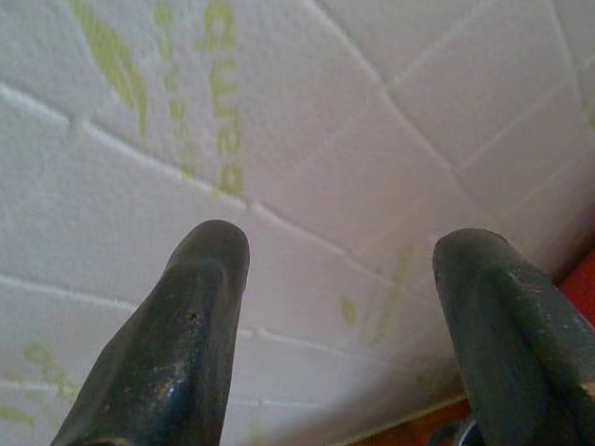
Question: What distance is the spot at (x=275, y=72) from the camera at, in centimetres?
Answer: Around 17.7 centimetres.

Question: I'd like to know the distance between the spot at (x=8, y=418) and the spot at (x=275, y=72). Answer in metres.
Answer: ~0.298 metres

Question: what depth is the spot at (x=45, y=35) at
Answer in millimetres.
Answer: 139 millimetres from the camera.

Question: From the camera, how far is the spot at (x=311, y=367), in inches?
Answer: The depth is 16.8 inches.

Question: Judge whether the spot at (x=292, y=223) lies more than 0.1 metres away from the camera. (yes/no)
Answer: yes

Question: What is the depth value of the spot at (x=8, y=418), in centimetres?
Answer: 29.7 centimetres or so.

